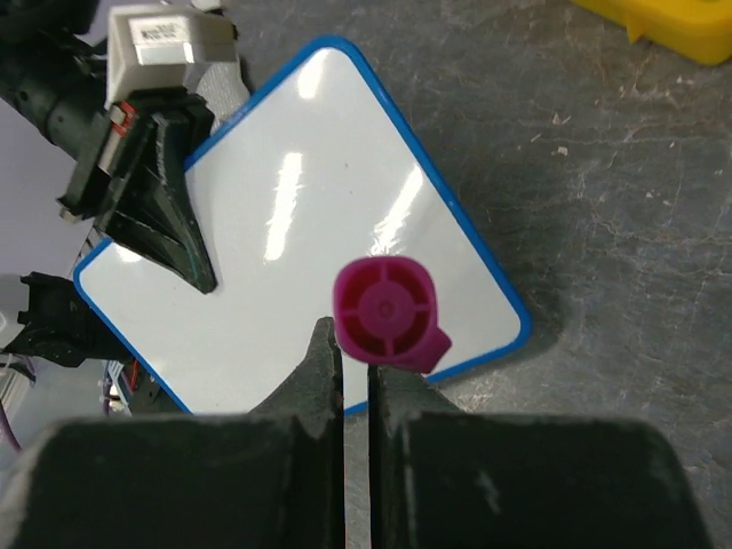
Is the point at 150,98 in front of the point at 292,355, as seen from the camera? yes
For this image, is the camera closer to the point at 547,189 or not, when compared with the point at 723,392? no
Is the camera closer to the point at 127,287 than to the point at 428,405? no
